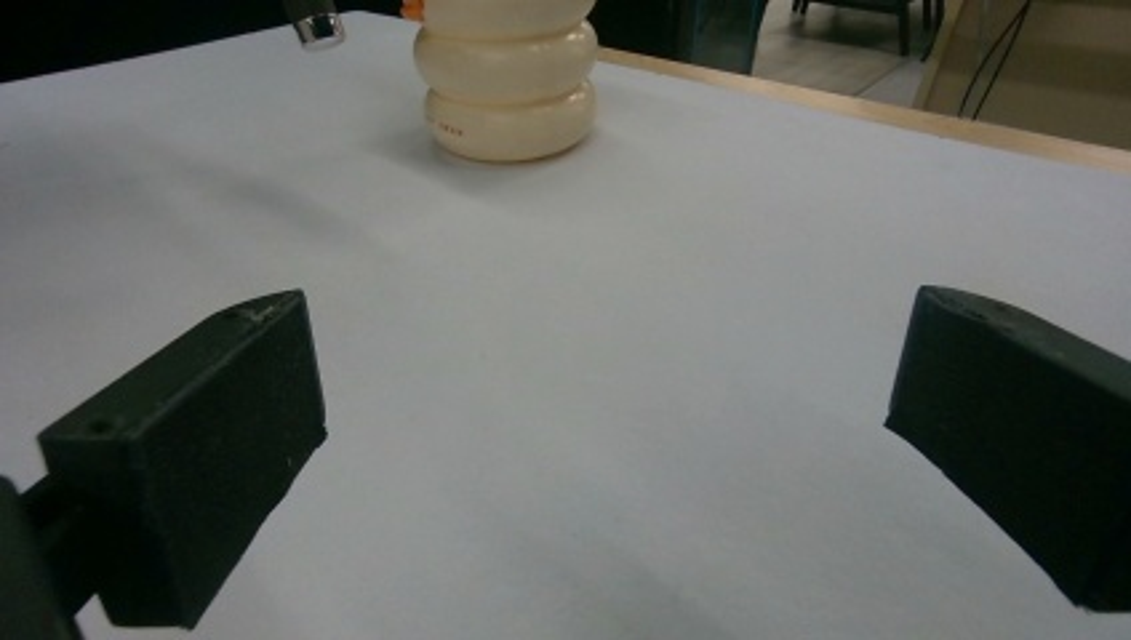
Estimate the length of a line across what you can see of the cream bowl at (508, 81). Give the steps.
Actual span: about 9.2 cm
Edge pixels: (420, 66), (593, 61)
Apparent span = sqrt((593 - 420)^2 + (66 - 61)^2) = 173 px
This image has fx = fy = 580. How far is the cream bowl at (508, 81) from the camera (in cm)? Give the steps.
Depth = focal length * actual span / apparent span = 580 * 9.2 / 173 = 30.8 cm
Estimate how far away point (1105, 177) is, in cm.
30.0
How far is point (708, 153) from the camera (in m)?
0.336
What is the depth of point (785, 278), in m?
0.239
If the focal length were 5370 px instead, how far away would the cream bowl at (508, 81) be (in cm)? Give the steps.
Depth = focal length * actual span / apparent span = 5370 * 9.2 / 173 = 285.6 cm
